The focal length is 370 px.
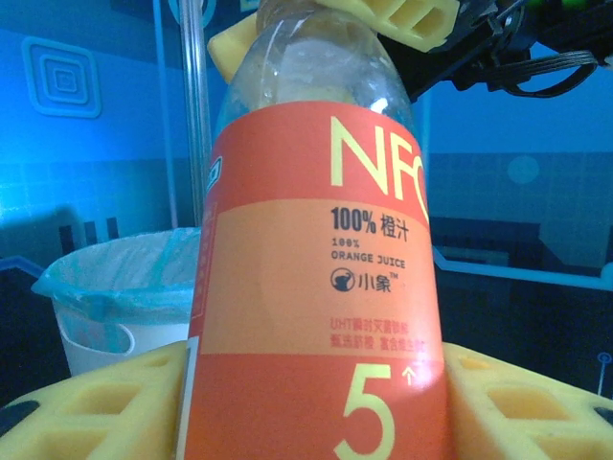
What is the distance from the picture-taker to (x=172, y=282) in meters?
0.54

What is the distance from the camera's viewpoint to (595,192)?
54.4cm

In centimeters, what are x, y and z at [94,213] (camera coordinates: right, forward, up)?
(-38.5, 67.1, 2.9)

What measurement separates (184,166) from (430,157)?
0.53 metres

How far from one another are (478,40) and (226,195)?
11.8 centimetres

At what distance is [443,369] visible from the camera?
0.07 m

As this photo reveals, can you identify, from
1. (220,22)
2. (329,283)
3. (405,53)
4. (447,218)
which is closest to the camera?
(329,283)

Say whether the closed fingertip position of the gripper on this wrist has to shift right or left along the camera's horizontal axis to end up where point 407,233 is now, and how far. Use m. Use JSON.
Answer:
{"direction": "right", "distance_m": 0.020}

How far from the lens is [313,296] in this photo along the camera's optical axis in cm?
6.8

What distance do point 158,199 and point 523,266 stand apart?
2.321ft

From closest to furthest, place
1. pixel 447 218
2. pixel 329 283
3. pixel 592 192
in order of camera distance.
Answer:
pixel 329 283 < pixel 592 192 < pixel 447 218

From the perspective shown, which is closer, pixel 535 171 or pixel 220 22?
pixel 535 171

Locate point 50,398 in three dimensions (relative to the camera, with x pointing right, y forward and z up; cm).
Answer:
(-4.5, 6.4, -2.9)

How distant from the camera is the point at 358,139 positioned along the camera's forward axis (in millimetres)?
82

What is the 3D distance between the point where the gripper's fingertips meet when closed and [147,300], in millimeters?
230

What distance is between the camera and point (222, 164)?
0.289 ft

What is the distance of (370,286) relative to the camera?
2.79 inches

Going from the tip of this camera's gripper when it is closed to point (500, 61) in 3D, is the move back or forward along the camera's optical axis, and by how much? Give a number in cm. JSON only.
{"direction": "forward", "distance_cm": 10.2}

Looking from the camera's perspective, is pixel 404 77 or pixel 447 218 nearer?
pixel 404 77

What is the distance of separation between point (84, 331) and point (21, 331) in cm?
38.7

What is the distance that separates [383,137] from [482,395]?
56mm

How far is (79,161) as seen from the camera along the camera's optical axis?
0.64 m

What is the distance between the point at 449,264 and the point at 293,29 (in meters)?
0.63

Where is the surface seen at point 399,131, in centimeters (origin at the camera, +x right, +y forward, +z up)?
(2.3, 9.0, 2.4)

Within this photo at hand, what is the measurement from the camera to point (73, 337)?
323 millimetres

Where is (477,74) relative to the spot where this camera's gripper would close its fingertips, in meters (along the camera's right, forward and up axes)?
(0.085, 0.094, 0.113)

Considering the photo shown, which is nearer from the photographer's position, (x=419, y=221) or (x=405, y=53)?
(x=419, y=221)
